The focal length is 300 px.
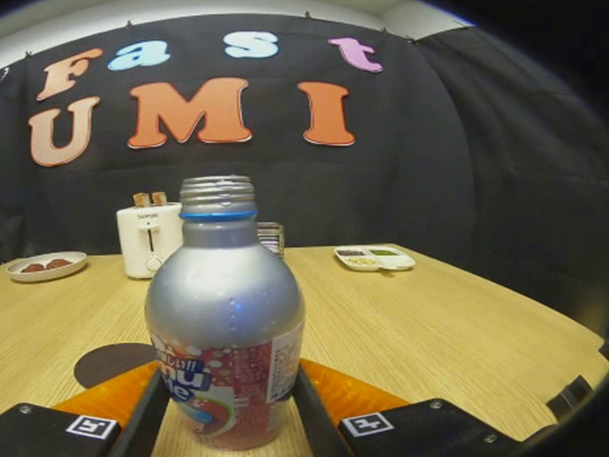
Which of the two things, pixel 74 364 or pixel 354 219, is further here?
pixel 354 219

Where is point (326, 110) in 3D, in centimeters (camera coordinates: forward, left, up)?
(77.6, -9.4, 45.8)

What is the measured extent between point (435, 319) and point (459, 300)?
0.10 m

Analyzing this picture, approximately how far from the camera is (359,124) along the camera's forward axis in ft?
2.62

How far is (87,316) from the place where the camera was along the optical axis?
0.842 ft

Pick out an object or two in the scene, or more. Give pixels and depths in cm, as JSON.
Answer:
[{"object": "wooden table", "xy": [444, 340], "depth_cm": 24.5}, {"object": "silver bottle", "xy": [224, 314], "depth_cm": 8.3}, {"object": "white toaster", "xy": [149, 239], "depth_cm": 44.3}, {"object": "dark round coaster", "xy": [108, 362], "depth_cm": 16.8}]

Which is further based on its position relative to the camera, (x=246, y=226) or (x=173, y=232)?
(x=173, y=232)

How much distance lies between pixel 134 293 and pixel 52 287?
178 millimetres

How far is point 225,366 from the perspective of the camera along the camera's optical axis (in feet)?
0.27

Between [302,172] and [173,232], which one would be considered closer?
[173,232]

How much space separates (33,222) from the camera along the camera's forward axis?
67.7 cm

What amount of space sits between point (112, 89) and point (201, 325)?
101.2 centimetres

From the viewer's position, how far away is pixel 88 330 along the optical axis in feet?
0.73

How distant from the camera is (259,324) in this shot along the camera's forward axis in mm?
87

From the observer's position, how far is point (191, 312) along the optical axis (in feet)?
0.27

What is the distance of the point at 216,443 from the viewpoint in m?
0.09

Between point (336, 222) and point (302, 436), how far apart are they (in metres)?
0.76

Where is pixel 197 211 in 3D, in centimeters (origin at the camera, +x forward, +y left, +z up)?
(9.4, 3.5, 0.8)
